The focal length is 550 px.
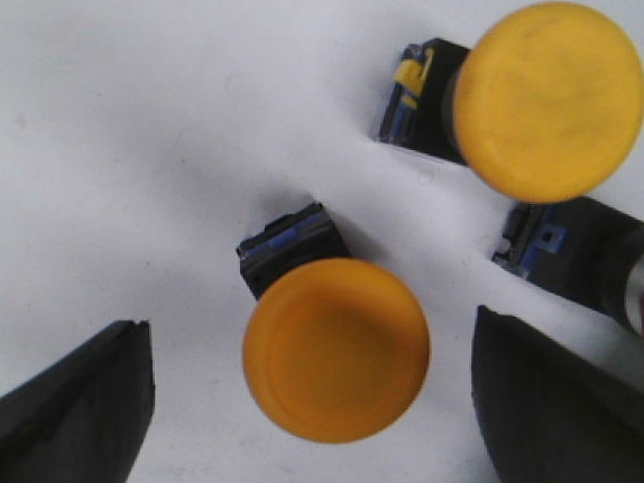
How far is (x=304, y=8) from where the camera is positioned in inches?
6.65

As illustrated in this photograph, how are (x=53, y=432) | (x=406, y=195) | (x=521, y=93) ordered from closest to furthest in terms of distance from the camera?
(x=53, y=432), (x=521, y=93), (x=406, y=195)

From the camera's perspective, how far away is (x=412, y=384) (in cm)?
11.5

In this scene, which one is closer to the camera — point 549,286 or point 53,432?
point 53,432

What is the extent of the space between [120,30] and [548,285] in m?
0.146

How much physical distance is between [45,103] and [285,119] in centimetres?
7.3

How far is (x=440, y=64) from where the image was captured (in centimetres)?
14.1

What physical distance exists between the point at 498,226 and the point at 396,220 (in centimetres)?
3.6

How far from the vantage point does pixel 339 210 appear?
183mm

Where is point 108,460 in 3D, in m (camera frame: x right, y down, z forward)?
(-0.035, 0.036, 0.092)

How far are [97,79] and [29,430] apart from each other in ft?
0.406

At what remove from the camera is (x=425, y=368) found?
117 millimetres

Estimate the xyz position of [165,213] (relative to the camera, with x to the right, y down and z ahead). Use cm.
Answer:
(-5.0, -0.9, 17.6)

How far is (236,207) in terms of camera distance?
0.585 ft

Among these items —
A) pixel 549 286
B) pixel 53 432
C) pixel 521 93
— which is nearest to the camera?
pixel 53 432

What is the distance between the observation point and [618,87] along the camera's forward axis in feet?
0.354

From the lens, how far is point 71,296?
0.580ft

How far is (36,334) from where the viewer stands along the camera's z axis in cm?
17.8

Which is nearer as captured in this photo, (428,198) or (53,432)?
(53,432)

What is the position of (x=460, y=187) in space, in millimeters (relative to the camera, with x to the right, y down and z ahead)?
(47, -18, 187)

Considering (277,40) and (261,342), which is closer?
(261,342)

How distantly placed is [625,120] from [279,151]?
0.099 metres

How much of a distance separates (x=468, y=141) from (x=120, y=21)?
0.114 metres
